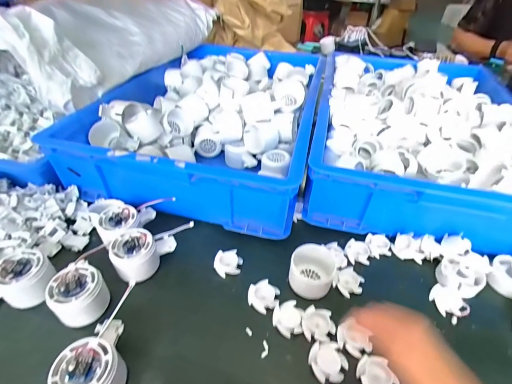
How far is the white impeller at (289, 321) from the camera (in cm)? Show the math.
Endpoints: (288, 300), (288, 339)
Real span ≈ 4.9 cm
Apparent span = 339 − 300 = 39 px
Focal length ≈ 290 px
Depth = focal length × real span ÷ apparent span = 290 × 4.9 ÷ 39 = 36.4 cm
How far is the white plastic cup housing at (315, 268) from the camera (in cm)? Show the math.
Endpoints: (312, 243), (312, 300)
Real span ≈ 7.7 cm
Apparent span = 300 − 243 = 57 px
Depth = focal length × real span ÷ apparent span = 290 × 7.7 ÷ 57 = 39.2 cm
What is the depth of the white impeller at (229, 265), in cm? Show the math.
Endpoints: (213, 262), (243, 262)
Real span ≈ 4.3 cm
Apparent span = 243 − 213 = 30 px
Depth = focal length × real span ÷ apparent span = 290 × 4.3 ÷ 30 = 41.6 cm
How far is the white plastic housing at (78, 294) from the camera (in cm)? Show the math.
Endpoints: (54, 314), (101, 274)
Real span ≈ 7.7 cm
Apparent span = √((101 − 54)² + (314 − 274)²) = 62 px
Depth = focal length × real span ÷ apparent span = 290 × 7.7 ÷ 62 = 36.0 cm
